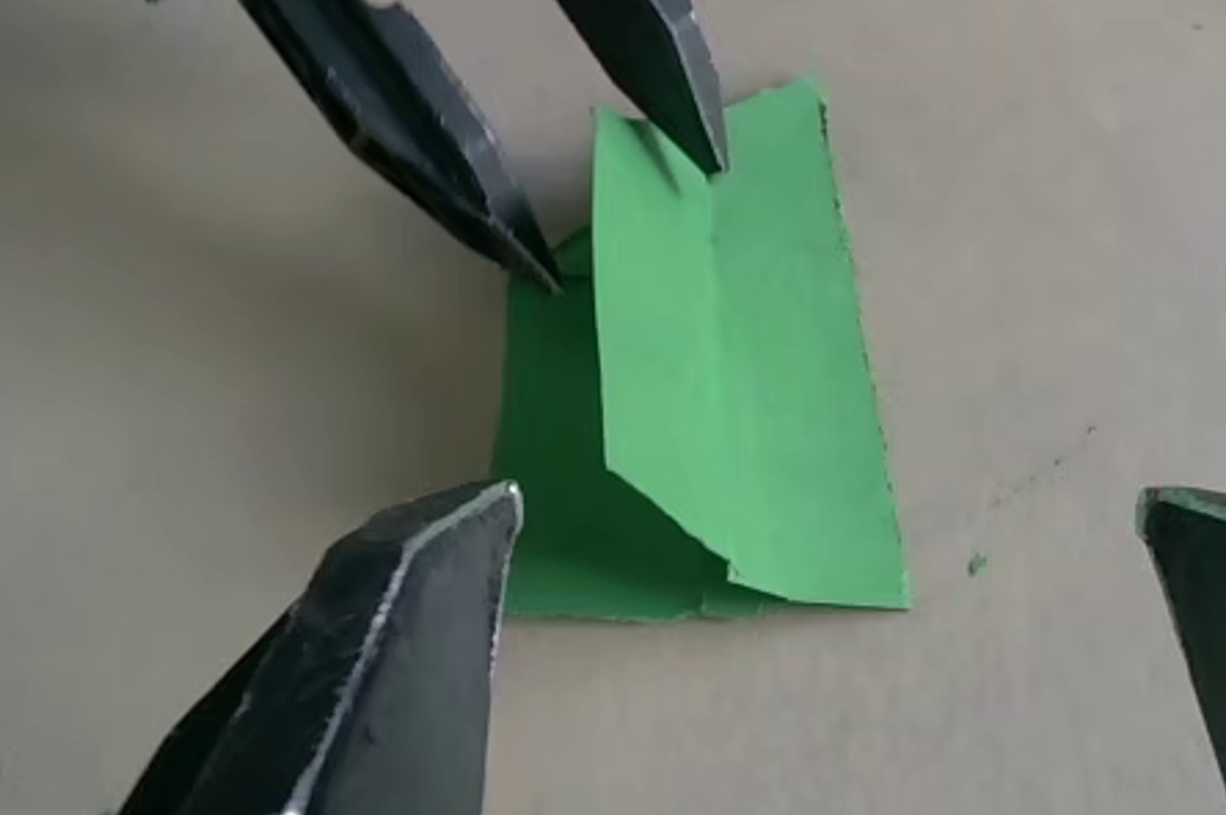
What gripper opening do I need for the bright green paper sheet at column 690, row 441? Around 6.9 cm
